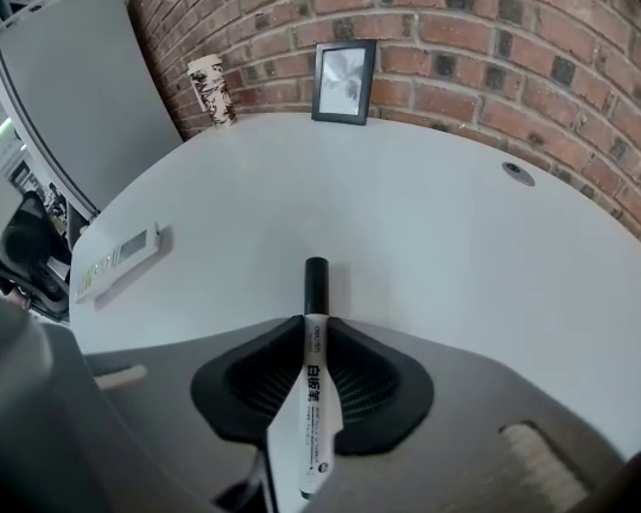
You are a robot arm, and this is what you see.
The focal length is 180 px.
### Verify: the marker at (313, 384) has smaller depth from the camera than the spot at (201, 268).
yes

